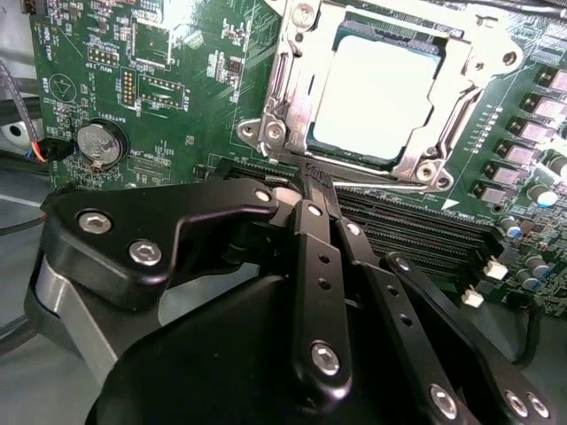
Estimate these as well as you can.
[request] How much distance separates the camera from the surface at (285,245)?
[reply] Around 10.9 centimeters.
[request] Which lies at the greater depth: the surface at (421,204) or the surface at (215,219)?
[reply] The surface at (421,204).
[request] Is the surface at (565,170) or is the surface at (81,226) the farther one from the camera?
[reply] The surface at (565,170).
